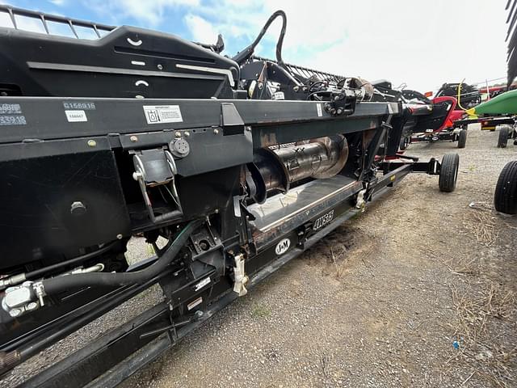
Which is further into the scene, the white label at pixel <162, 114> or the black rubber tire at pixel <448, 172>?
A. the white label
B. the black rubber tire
B

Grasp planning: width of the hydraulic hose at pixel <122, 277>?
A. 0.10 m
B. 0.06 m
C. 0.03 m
B

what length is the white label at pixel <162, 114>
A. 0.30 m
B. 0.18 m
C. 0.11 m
B

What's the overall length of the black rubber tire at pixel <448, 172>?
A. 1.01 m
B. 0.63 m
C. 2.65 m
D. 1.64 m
B

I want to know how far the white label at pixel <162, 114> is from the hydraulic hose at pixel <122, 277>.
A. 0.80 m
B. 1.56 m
A

